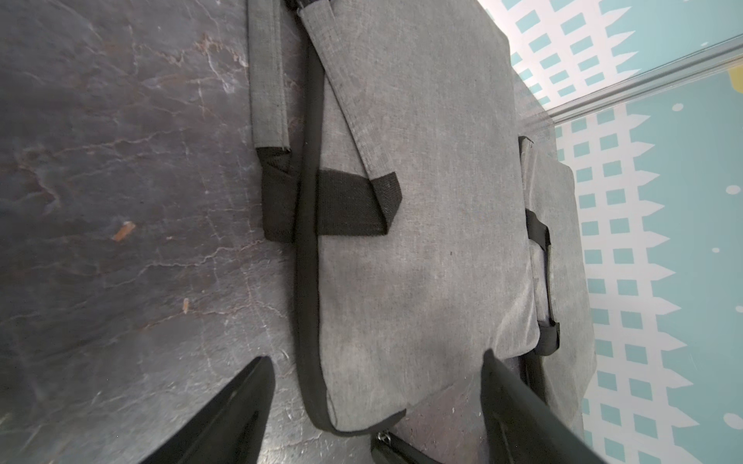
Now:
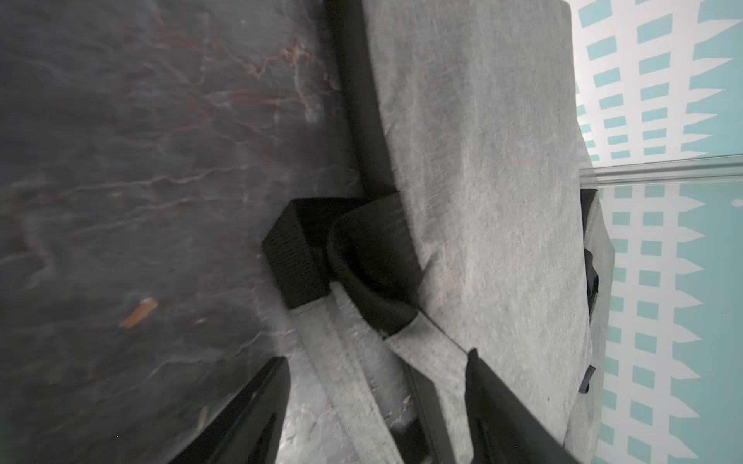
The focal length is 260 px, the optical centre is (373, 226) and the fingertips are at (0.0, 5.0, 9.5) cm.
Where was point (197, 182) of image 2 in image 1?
[147, 142]
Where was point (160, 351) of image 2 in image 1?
[144, 257]
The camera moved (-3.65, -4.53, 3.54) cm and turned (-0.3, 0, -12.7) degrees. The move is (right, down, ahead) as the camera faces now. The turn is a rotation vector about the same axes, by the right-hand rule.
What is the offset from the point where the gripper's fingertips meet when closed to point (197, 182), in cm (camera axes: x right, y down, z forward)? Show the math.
Same point in image 1: (147, 142)
Lens distortion: small
With the camera's turn undone = (147, 142) rotated by (0.3, 0, 12.7) degrees = (171, 93)
Shift in y = 93 - 182 = -89 px
Pixels from centre = 93 - 226 = -133 px
Depth = (focal length · move down - pixels from centre · move ahead) / shift = (260 · (-4.53) - (-133) · 3.54) / (-89) = (-1177.8 - (-470.82)) / (-89) = -706.98 / (-89) = 7.9 cm
Right of the camera = (x - centre x) · depth / focal length = (197 - 373) · 7.9 / 260 = -5.3 cm
Down from the camera = (y - centre y) · depth / focal length = (182 - 226) · 7.9 / 260 = -1.3 cm
From the fingertips = (right, down, depth) - fingertips = (-5.3, -1.3, 7.9) - (0.0, 5.0, 9.5) = (-5.3, -6.3, -1.6) cm
Would the fingertips close on that exact spot? no
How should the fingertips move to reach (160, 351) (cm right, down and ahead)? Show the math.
Same point in image 1: (144, 257)
Lens distortion: small
With the camera's turn undone = (144, 257) rotated by (0.3, 0, 12.7) degrees = (143, 205)
Shift in y = 205 - 351 = -146 px
Pixels from centre = 205 - 226 = -21 px
Depth = (focal length · move down - pixels from centre · move ahead) / shift = (260 · (-4.53) - (-21) · 3.54) / (-146) = (-1177.8 - (-74.34)) / (-146) = -1103.46 / (-146) = 7.6 cm
Right of the camera ≈ -6.3 cm
Down from the camera ≈ 3.4 cm
From the fingertips = (right, down, depth) - fingertips = (-6.3, 3.4, 7.6) - (0.0, 5.0, 9.5) = (-6.3, -1.6, -1.9) cm
Would the fingertips close on that exact spot? no
